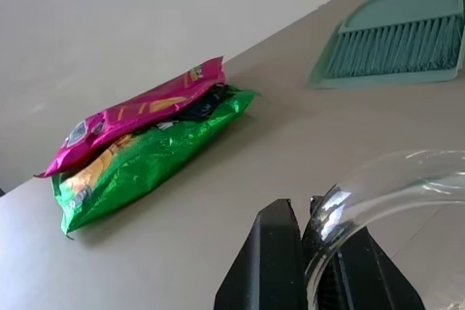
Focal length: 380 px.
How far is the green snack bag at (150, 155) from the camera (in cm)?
32.8
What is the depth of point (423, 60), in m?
0.331
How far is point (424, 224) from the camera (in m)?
0.176
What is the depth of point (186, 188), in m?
0.304
